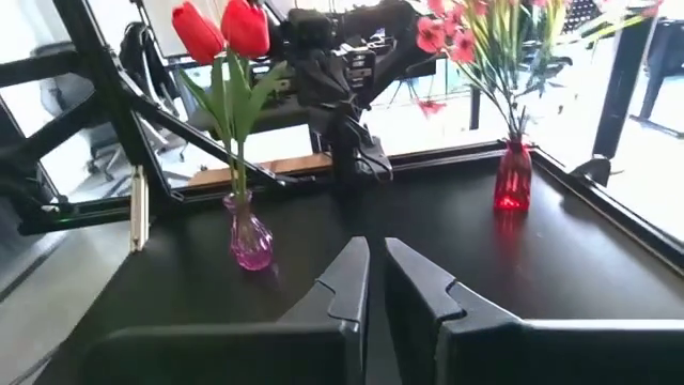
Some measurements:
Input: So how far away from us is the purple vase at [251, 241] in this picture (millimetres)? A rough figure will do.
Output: Approx. 474 millimeters
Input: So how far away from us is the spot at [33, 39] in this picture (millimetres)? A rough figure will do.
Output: Approx. 2715 millimeters
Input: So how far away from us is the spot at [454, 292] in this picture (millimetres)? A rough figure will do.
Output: Approx. 69 millimeters
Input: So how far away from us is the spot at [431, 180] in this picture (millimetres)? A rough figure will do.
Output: Approx. 657 millimeters
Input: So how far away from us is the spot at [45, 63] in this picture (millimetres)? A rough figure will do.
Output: Approx. 548 millimeters
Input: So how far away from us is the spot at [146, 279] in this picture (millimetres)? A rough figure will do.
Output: Approx. 507 millimeters
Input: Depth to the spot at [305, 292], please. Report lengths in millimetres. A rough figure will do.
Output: Approx. 445 millimeters
